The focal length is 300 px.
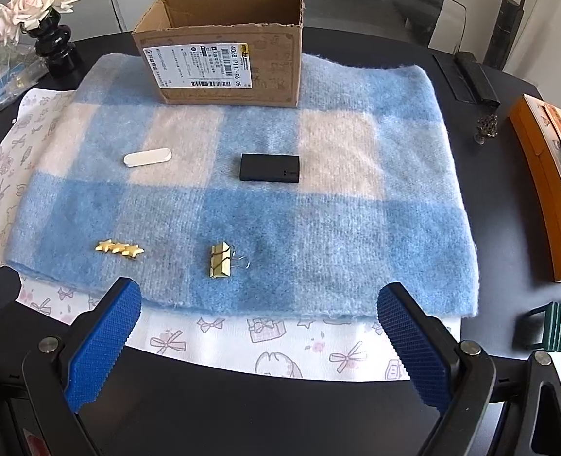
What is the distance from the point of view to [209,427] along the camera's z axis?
7.67 inches

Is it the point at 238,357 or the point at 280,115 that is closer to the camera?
the point at 238,357

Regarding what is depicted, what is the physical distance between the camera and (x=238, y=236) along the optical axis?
246mm

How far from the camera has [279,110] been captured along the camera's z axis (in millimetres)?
299

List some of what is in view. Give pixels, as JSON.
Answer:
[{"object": "gold three-star hair clip", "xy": [119, 250]}, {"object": "small black box", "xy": [270, 167]}, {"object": "gold binder clip", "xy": [222, 261]}, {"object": "open cardboard box", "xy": [228, 57]}]

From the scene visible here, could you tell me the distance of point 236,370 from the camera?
21.1 centimetres

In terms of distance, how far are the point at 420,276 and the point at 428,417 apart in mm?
131

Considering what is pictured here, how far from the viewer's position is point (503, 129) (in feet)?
1.07

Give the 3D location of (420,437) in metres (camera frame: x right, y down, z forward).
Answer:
(0.127, 0.186, 0.193)

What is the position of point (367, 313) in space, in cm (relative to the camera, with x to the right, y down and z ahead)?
(7.0, 6.9, 22.5)

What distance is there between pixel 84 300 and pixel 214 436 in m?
0.17

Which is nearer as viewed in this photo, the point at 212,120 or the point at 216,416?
the point at 216,416

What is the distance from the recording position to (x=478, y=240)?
0.26 metres

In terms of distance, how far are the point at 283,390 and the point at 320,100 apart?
284 millimetres

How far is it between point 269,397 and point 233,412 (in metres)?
0.03

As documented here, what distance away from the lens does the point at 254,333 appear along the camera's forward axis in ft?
0.73

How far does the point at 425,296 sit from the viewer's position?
233mm
